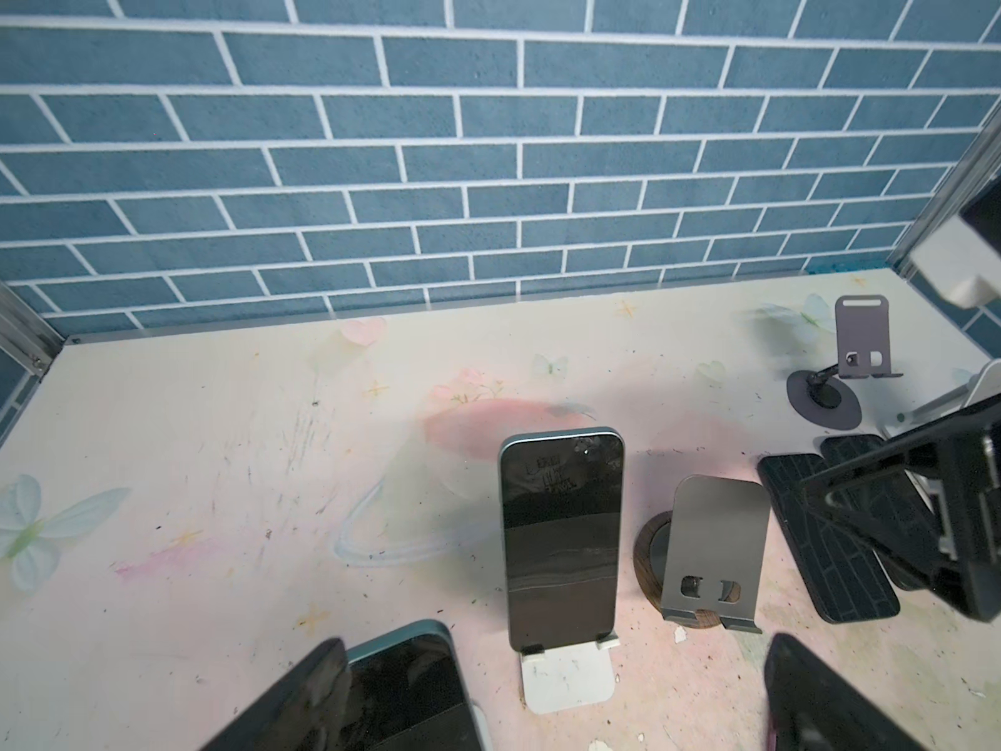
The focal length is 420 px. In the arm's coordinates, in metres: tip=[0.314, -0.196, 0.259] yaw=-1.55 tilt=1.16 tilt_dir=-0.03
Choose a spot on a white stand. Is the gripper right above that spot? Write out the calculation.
White stand: pixel (567, 674)
Where the gripper would land: (520, 729)
Offset right in the picture ≈ 0.032 m
Offset up in the picture ≈ 0.029 m
Picture right, in the arm's axes = (cos(yaw), sin(yaw)) = (cos(-1.55), sin(-1.55)) = (0.021, -1.000)
Picture up, in the arm's axes = (-sin(yaw), cos(yaw)) = (1.000, 0.021)
Move = offset right × picture right + offset up × picture up = 0.032 × (0.021, -1.000) + 0.029 × (1.000, 0.021) = (0.030, -0.031) m
Target = tip + move = (0.314, -0.196) + (0.030, -0.031) = (0.344, -0.227) m
Length of the move = √(0.030² + (-0.031)²) = 0.043 m
Lined up (within 0.02 m)? 0.043 ≥ 0.02, so no
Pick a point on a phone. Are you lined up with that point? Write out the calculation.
Phone: pixel (558, 470)
Where the gripper would land: (520, 729)
Offset right in the picture ≈ 0.011 m
Offset up in the picture ≈ 0.098 m
Picture right, in the arm's axes = (cos(yaw), sin(yaw)) = (cos(-1.55), sin(-1.55)) = (0.021, -1.000)
Picture up, in the arm's axes = (-sin(yaw), cos(yaw)) = (1.000, 0.021)
Move = offset right × picture right + offset up × picture up = 0.011 × (0.021, -1.000) + 0.098 × (1.000, 0.021) = (0.098, -0.009) m
Target = tip + move = (0.314, -0.196) + (0.098, -0.009) = (0.412, -0.205) m
Length of the move = √(0.098² + (-0.009)²) = 0.098 m
Lined up (within 0.02 m)? 0.098 ≥ 0.02, so no
